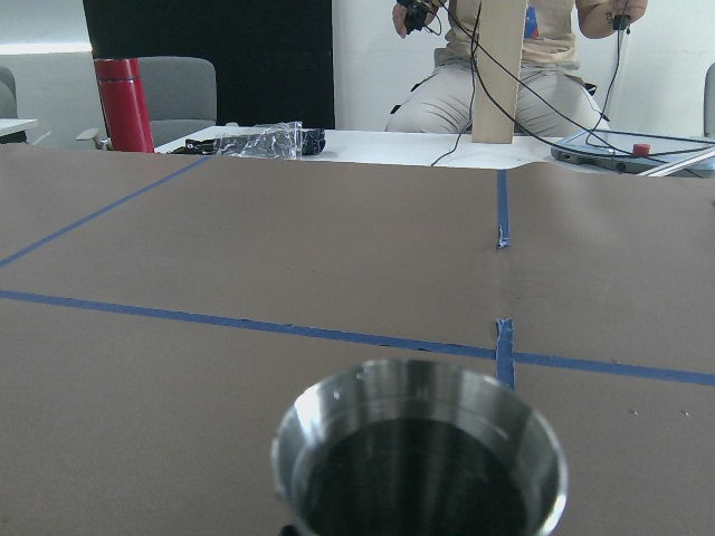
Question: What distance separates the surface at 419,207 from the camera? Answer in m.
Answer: 0.534 m.

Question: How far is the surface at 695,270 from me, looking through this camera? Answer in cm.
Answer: 39.6 cm.

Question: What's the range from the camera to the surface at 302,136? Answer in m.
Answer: 1.130 m.

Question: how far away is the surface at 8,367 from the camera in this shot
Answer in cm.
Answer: 30.2 cm.

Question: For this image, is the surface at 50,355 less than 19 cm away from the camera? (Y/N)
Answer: N.

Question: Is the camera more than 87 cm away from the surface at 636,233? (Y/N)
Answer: N.

